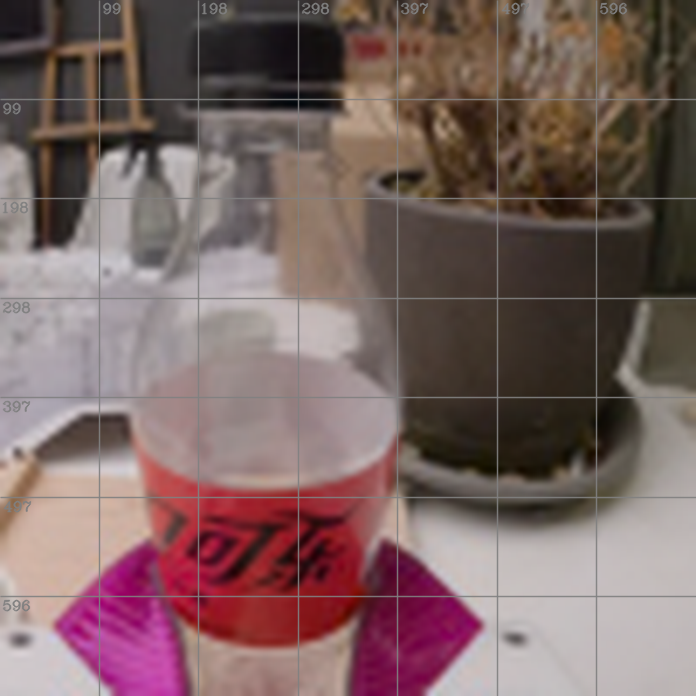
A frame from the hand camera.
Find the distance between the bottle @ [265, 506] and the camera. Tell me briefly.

Seen from the camera, the bottle @ [265, 506] lies at a depth of 0.092 meters.

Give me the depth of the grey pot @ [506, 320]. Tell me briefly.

Looking through the camera, the grey pot @ [506, 320] is about 0.360 meters away.

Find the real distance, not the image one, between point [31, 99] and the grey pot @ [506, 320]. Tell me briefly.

The distance of point [31, 99] from the grey pot @ [506, 320] is about 2.433 meters.

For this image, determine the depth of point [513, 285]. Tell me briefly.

Looking through the camera, point [513, 285] is about 0.350 meters away.

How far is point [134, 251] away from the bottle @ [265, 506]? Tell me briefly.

The distance from point [134, 251] to the bottle @ [265, 506] is 0.836 meters.

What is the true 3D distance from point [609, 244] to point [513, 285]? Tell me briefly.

In the real scene, point [609, 244] and point [513, 285] are separated by 0.068 meters, point to point.

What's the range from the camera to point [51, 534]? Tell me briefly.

The estimated depth of point [51, 534] from the camera is 0.348 meters.

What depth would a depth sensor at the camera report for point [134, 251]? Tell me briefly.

Measured from the camera, point [134, 251] is 0.852 meters away.

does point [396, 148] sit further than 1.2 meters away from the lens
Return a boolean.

false

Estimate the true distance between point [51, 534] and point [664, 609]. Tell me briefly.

A straight line from point [51, 534] to point [664, 609] would be 0.398 meters long.

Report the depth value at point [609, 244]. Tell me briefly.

The z-distance from the camera to point [609, 244] is 0.341 meters.

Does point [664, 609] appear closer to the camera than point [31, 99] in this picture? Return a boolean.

true

